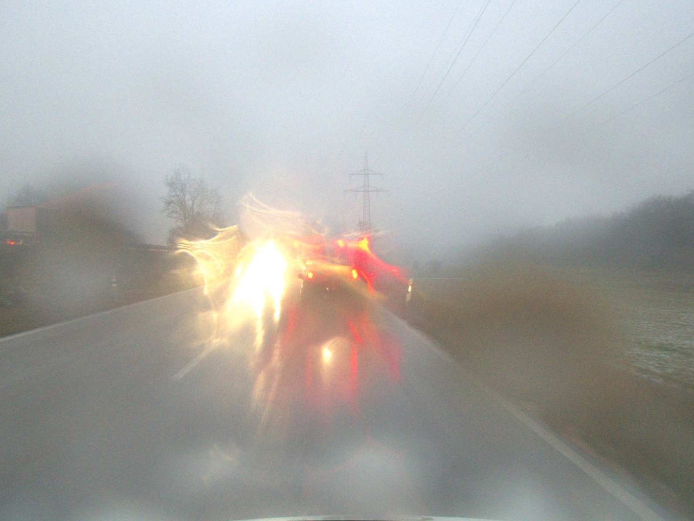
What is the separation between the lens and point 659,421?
638 centimetres

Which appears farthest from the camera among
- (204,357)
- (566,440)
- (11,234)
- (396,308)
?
(11,234)

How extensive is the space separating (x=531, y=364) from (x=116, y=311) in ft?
52.4

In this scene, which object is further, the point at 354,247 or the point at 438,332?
the point at 354,247

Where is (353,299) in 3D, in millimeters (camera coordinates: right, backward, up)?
(166, -17345, -920)

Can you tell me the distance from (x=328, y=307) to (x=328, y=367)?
4.55 feet

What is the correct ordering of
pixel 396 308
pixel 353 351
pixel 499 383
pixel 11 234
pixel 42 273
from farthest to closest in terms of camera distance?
pixel 11 234, pixel 42 273, pixel 396 308, pixel 353 351, pixel 499 383

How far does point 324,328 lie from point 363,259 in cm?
187

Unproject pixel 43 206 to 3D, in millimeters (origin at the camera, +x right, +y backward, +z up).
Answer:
(-27771, -63786, 4656)

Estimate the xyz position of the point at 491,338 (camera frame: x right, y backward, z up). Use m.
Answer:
(2.45, -11.93, -1.27)

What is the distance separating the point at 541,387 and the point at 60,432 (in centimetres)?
535

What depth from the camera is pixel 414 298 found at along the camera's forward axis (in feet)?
75.7

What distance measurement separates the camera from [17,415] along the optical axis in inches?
268

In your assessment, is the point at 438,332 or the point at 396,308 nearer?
the point at 438,332

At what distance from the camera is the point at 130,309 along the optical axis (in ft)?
73.3

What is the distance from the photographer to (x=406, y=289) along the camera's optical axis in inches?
910

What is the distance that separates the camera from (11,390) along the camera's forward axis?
26.1ft

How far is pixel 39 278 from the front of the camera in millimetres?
40694

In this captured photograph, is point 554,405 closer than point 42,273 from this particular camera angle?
Yes

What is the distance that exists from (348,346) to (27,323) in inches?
288

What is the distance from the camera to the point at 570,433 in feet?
21.2

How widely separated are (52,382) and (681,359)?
29.0m

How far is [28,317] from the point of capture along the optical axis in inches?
672
